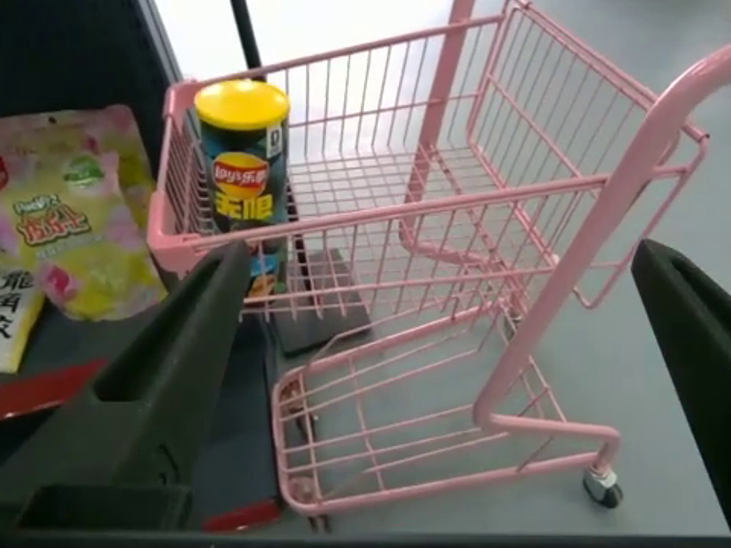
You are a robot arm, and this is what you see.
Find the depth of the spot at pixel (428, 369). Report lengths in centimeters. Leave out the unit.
109.7

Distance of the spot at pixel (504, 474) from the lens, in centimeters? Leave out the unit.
86.4

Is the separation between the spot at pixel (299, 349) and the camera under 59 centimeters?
No

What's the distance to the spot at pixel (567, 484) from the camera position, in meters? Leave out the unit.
0.986

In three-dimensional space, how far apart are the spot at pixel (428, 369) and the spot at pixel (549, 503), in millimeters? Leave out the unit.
357

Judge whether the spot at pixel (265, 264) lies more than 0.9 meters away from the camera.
No

